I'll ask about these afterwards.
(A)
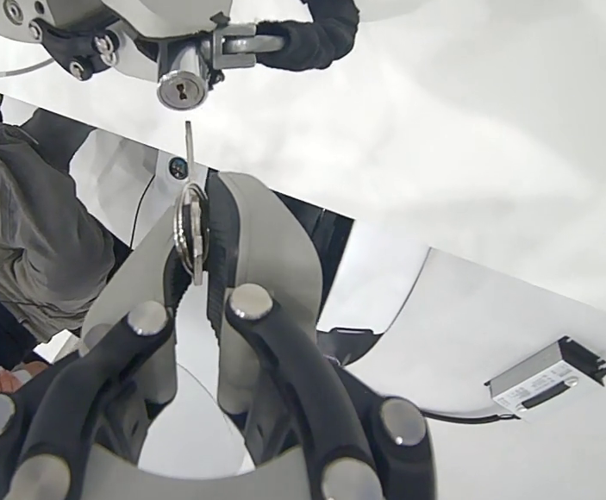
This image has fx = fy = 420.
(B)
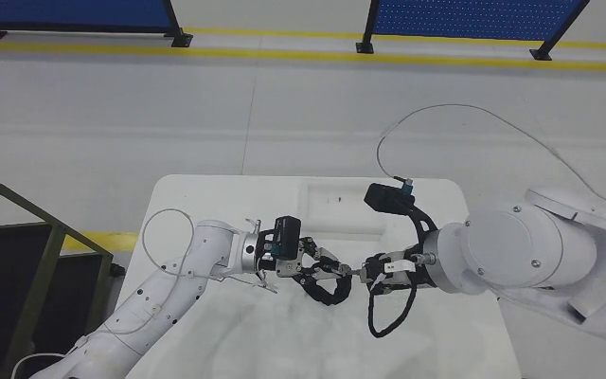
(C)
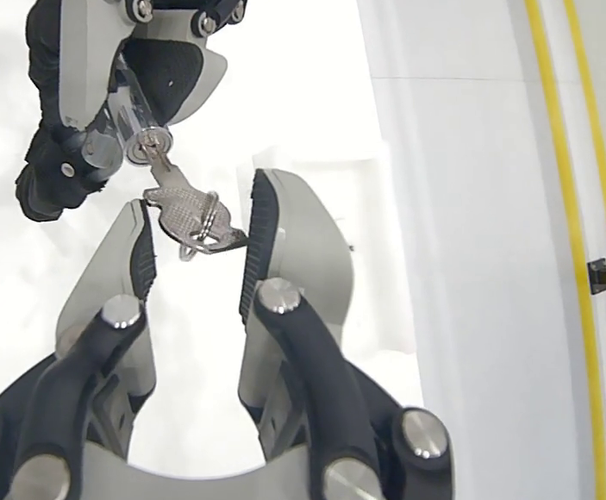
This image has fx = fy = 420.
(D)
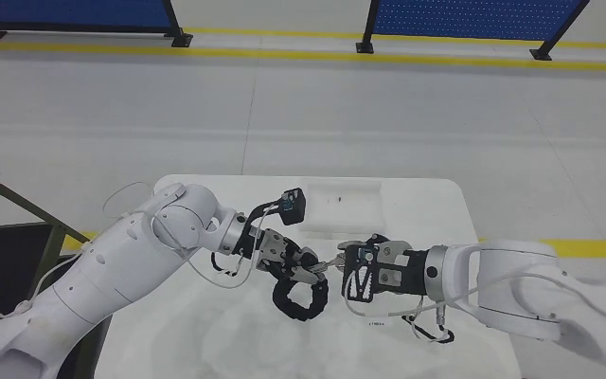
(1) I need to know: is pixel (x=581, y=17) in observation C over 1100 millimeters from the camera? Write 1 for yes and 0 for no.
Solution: 1
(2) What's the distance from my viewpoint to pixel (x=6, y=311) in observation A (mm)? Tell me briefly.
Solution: Looks like 799 millimeters.
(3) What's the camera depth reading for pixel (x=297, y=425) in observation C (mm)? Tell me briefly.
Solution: It's 75 millimeters away.
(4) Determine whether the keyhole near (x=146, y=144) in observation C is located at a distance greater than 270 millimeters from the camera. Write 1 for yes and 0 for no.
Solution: 0
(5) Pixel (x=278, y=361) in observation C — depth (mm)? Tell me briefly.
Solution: About 82 millimeters.
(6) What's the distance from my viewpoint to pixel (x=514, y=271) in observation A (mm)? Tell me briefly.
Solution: About 465 millimeters.
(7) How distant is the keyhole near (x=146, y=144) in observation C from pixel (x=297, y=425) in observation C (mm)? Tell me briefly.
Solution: Around 101 millimeters.
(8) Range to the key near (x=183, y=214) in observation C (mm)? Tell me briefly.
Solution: Somewhere near 111 millimeters.
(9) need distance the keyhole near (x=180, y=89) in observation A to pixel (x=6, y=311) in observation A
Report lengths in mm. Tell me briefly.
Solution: Close to 905 millimeters.
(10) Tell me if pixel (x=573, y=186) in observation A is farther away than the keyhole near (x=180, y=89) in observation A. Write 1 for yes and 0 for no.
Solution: 1
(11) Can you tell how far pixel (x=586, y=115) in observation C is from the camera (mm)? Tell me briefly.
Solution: Around 2053 millimeters.
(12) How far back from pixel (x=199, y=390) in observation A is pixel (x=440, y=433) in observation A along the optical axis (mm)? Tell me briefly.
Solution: Approximately 1197 millimeters.
